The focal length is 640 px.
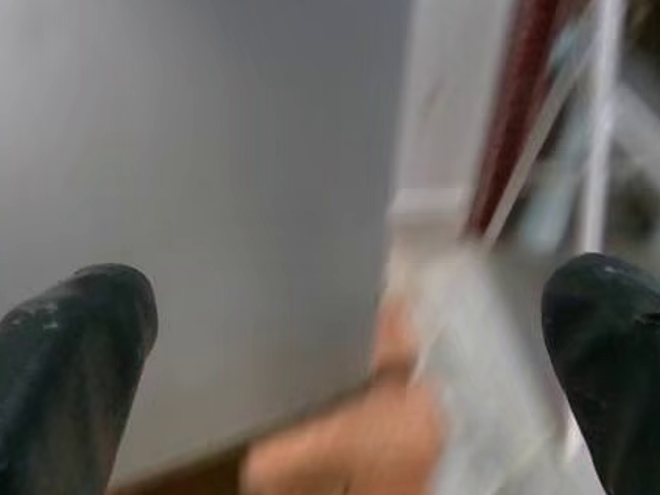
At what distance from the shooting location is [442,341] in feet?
3.232

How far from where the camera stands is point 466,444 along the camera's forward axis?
870 mm

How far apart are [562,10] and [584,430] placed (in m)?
0.921

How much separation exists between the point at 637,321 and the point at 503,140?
101.0cm

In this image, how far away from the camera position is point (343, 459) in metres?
0.698

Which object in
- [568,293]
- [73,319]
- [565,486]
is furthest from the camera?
[565,486]

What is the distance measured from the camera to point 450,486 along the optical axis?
833 mm

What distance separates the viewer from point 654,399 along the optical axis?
2.91 inches

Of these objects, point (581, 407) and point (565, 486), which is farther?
point (565, 486)

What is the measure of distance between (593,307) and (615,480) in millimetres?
23

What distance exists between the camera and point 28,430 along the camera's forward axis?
0.203 feet

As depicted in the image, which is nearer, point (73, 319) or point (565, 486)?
point (73, 319)

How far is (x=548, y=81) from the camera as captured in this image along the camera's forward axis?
3.123ft

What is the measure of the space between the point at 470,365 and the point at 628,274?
898 millimetres

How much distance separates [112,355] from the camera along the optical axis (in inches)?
3.13

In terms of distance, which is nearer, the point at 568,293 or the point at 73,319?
the point at 73,319

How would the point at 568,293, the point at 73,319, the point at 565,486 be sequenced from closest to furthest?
the point at 73,319 < the point at 568,293 < the point at 565,486

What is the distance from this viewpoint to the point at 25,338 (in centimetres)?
7.0

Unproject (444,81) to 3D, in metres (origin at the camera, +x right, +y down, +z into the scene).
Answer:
(0.173, -0.252, 0.984)

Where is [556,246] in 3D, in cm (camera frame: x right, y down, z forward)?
(39.8, 0.0, 113.6)

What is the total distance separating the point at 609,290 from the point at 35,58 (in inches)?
14.52

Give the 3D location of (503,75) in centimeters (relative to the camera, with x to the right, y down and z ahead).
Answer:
(26.2, -26.1, 98.0)
